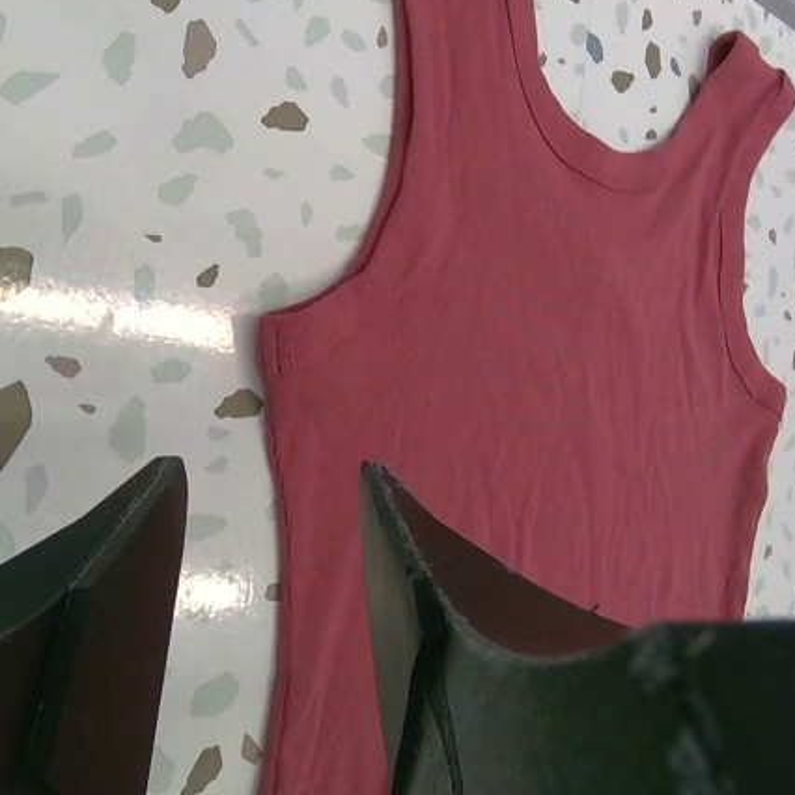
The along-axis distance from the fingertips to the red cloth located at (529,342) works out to 15 centimetres.
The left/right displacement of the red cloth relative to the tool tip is 11 centimetres to the right.
